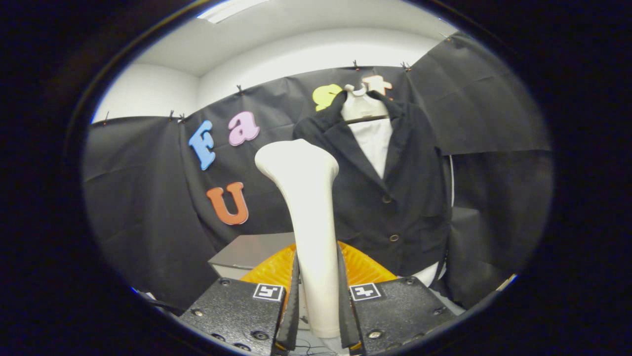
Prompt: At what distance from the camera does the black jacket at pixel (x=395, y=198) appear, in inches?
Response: Roughly 13.6 in

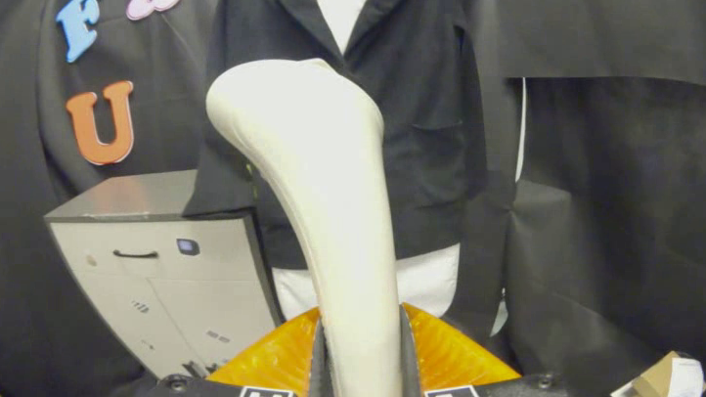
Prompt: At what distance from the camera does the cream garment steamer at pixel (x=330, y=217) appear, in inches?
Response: Roughly 4.8 in

